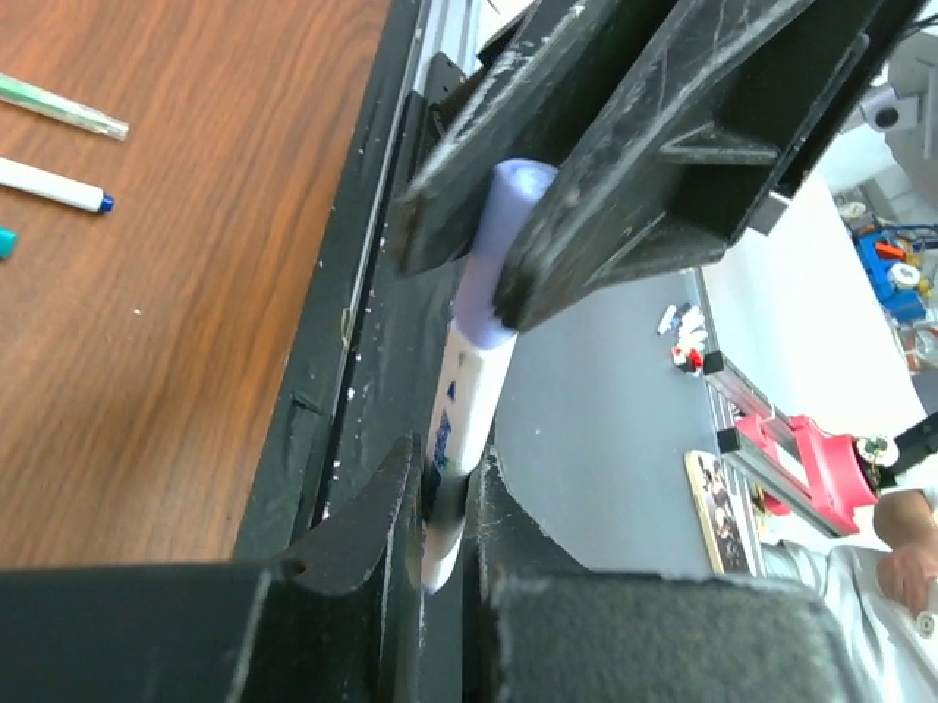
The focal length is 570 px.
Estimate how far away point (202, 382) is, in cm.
25.1
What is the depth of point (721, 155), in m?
0.10
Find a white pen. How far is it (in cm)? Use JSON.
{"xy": [479, 343], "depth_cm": 10.2}
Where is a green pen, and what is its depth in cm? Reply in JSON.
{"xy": [27, 95], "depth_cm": 23.1}
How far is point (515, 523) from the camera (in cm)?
9.4
